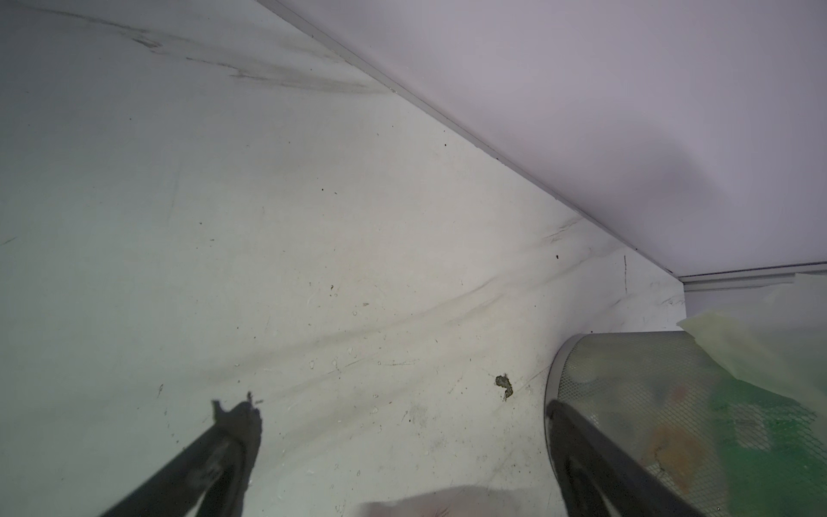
Query: Distance from the jaw tips to the bin seen at (x=671, y=403) along the approach axis (inches)? Format: JSON
Result: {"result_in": 5.1}
Query: The bin seen at (x=671, y=403), left of the hand or right of it? Format: JSON
Result: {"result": "right"}
